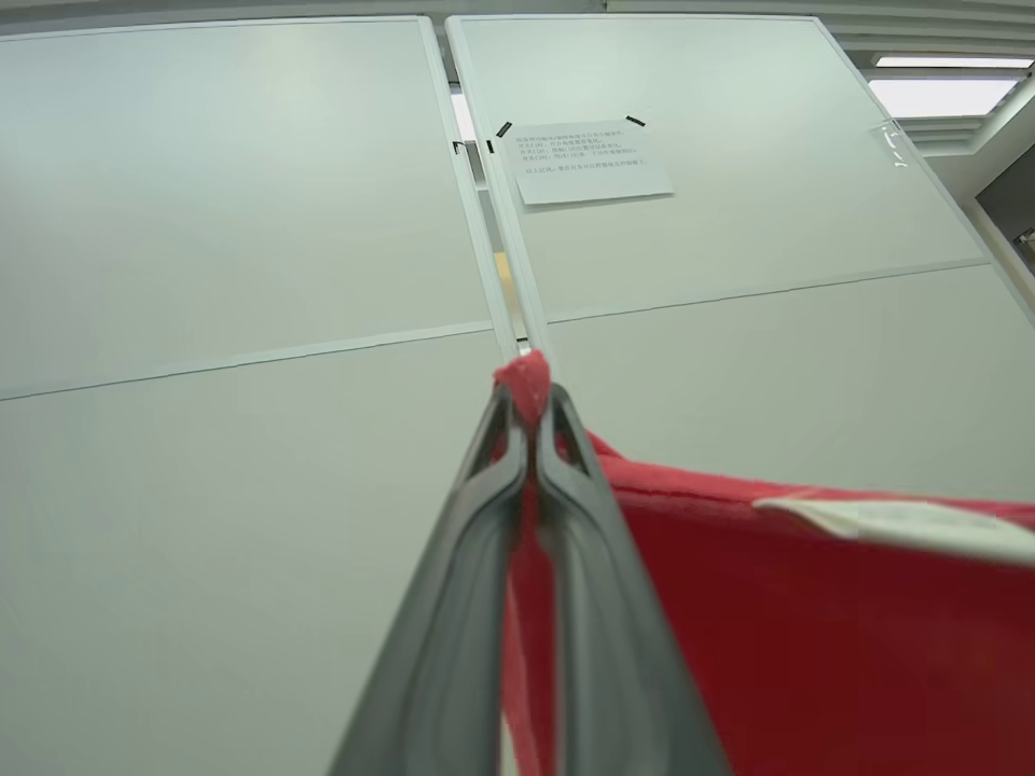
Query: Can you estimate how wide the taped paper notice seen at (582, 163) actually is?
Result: Approximately 13.3 centimeters
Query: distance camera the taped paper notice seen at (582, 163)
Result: Approximately 91.6 centimeters
